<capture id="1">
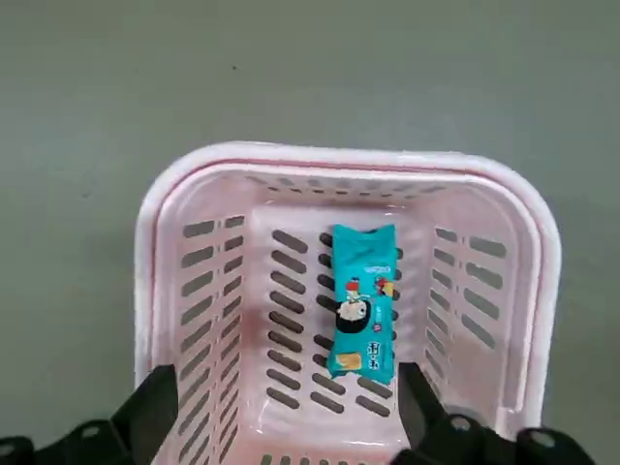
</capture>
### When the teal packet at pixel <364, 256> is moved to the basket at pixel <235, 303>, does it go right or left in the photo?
left

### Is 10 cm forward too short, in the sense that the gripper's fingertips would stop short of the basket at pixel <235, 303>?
Yes.

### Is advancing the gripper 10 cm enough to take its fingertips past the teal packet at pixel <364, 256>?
No.

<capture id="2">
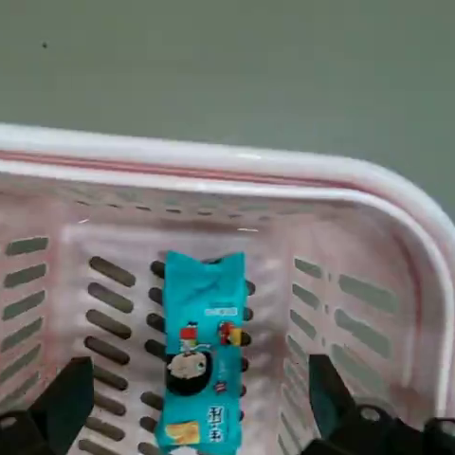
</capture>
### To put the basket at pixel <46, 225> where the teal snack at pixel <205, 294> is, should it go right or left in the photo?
right

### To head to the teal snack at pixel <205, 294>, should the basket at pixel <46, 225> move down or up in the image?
down

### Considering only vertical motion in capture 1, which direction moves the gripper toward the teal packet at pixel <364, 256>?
up

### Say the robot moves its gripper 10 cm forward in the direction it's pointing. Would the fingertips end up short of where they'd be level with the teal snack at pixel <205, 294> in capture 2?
No.

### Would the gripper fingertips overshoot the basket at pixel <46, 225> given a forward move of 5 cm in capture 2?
No.

